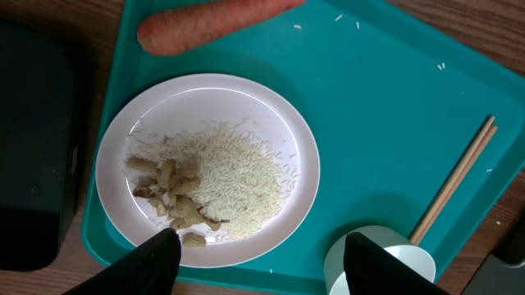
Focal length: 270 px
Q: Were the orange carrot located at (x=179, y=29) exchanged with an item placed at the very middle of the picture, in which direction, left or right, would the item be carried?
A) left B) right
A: A
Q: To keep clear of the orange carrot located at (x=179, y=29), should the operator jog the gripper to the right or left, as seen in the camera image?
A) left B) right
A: B
